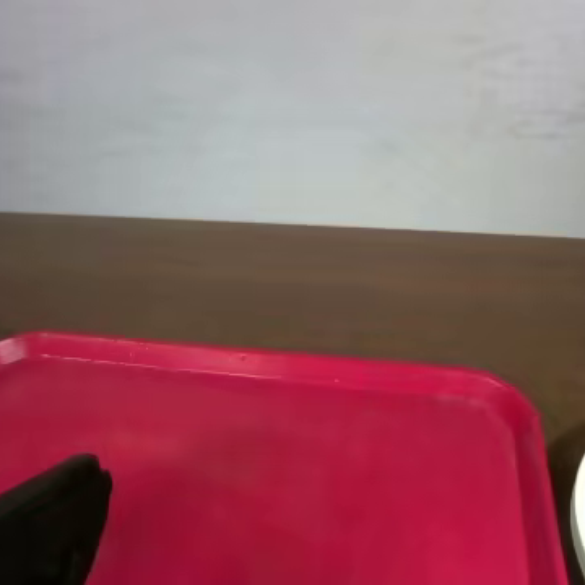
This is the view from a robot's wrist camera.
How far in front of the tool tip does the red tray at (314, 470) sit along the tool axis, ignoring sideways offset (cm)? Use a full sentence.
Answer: Ignoring sideways offset, the red tray at (314, 470) is ahead of the fingertips along the approach axis by 16.5 centimeters.
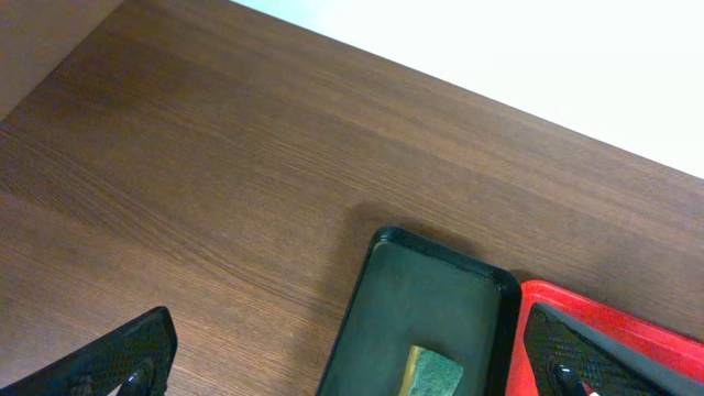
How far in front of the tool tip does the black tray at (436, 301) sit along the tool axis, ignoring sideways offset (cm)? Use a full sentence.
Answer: Ignoring sideways offset, the black tray at (436, 301) is ahead of the fingertips along the approach axis by 26.6 centimeters.
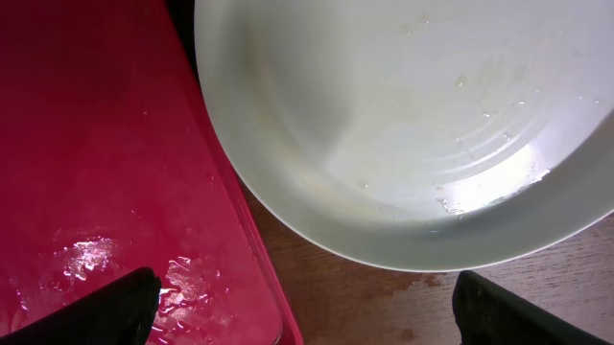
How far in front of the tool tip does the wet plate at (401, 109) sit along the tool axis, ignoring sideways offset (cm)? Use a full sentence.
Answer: Ignoring sideways offset, the wet plate at (401, 109) is ahead of the fingertips along the approach axis by 7.1 centimeters.
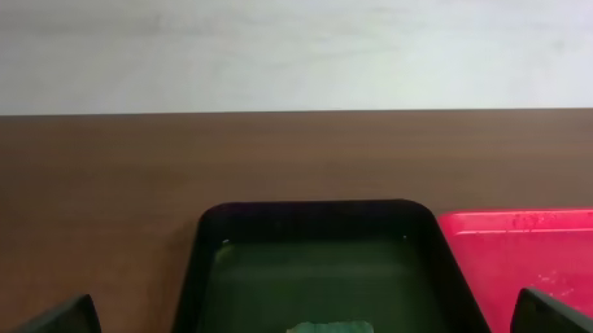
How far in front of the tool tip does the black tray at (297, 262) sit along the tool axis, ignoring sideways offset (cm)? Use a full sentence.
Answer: Ignoring sideways offset, the black tray at (297, 262) is ahead of the fingertips along the approach axis by 20.4 centimeters.
